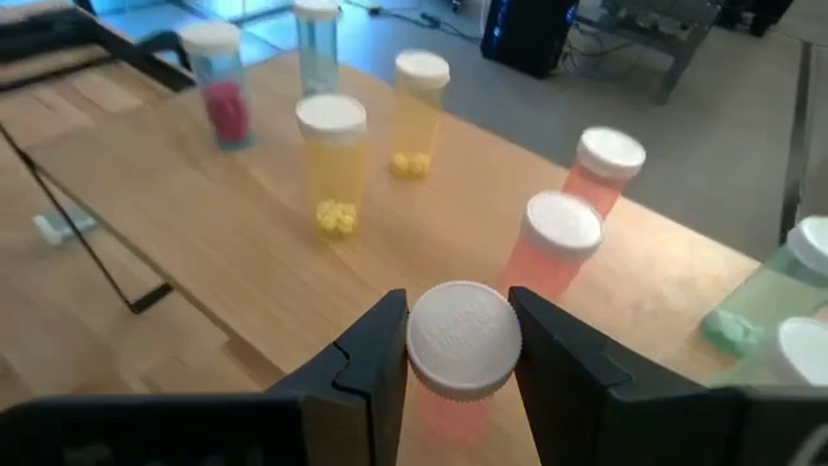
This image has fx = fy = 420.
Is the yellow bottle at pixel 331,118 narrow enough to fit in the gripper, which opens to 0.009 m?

No.

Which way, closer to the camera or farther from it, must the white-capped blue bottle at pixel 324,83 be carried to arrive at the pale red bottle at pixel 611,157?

closer

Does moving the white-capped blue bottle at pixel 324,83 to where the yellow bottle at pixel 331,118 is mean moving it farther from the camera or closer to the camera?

closer

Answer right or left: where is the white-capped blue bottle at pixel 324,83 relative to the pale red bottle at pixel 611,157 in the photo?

left

